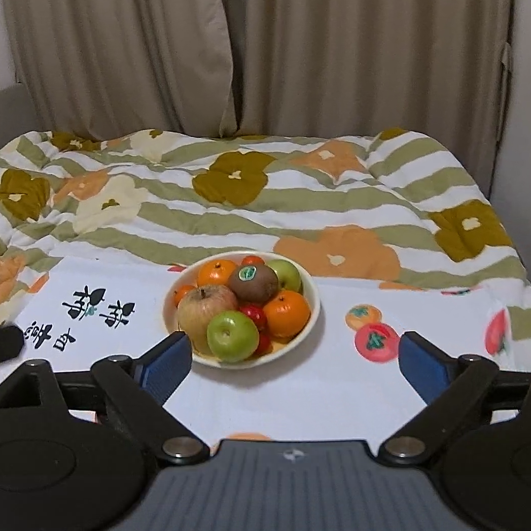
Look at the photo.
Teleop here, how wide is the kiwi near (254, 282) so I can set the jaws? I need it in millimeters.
52

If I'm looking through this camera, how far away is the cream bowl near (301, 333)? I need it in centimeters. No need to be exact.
41

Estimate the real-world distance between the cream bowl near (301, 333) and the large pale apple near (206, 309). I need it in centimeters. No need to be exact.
11

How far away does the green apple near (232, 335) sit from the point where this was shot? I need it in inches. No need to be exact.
14

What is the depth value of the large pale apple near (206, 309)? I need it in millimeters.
401

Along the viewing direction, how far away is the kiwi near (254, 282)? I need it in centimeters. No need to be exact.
43

